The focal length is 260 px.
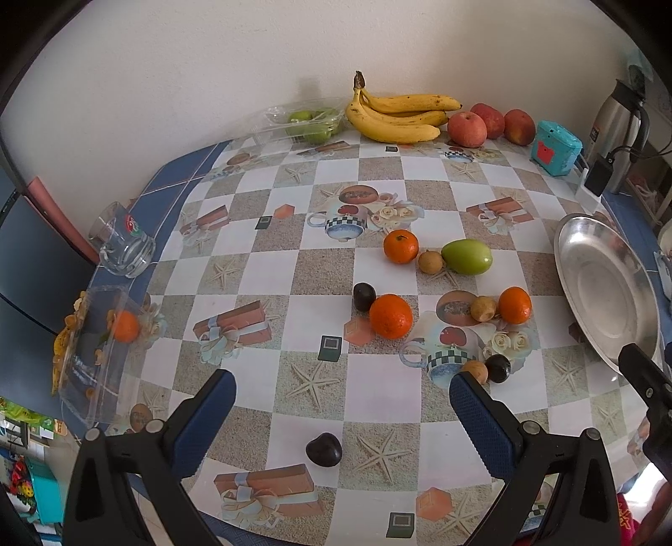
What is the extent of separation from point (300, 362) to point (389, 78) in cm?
54.3

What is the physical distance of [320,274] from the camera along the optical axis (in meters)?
0.281

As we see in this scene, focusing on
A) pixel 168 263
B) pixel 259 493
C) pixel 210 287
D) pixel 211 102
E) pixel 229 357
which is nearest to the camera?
pixel 259 493

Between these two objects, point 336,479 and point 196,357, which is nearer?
point 336,479

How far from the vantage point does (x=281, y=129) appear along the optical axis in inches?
15.38

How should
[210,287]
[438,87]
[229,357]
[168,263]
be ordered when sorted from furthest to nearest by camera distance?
[438,87]
[168,263]
[210,287]
[229,357]

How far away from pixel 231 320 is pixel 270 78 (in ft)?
1.680

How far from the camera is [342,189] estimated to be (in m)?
0.344

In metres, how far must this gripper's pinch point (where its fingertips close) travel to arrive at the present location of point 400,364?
0.109

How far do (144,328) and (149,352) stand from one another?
43 millimetres

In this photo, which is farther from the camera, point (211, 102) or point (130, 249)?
point (211, 102)

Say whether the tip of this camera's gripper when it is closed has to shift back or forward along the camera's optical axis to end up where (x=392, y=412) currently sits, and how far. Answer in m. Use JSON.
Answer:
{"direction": "forward", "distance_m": 0.073}

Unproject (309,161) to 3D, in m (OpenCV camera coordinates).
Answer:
(-0.051, -0.225, 0.388)

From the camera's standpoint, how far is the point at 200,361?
25.1cm

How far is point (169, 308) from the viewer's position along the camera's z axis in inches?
11.52

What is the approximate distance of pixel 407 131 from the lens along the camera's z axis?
1.192ft

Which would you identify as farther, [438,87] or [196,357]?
[438,87]

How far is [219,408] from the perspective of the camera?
0.088 meters

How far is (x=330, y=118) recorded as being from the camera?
0.370 meters

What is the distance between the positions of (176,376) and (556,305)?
1.460 ft

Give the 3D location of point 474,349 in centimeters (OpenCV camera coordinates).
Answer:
(12.6, 5.1, 21.6)

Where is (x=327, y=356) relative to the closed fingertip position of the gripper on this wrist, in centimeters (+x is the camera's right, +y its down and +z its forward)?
(-1.1, 2.1, 10.5)

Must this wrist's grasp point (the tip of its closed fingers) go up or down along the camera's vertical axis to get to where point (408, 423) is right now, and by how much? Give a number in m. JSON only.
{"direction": "down", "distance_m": 0.074}

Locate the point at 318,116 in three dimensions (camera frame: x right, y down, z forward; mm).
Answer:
(-40, -333, 397)

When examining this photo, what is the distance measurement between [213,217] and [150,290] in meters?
0.152

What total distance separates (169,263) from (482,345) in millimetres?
429

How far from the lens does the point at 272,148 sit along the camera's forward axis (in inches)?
17.49
